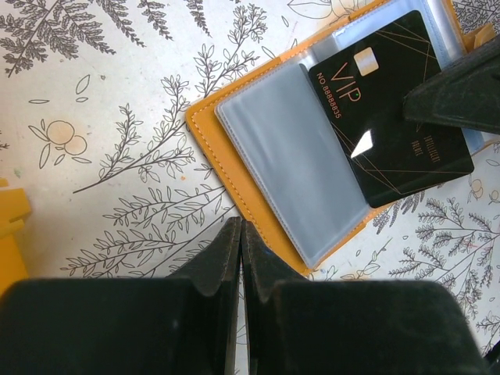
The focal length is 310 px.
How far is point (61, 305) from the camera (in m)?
0.03
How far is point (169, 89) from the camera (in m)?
0.14
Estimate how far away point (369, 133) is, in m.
0.16
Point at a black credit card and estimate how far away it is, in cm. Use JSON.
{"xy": [398, 158], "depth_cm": 15.9}
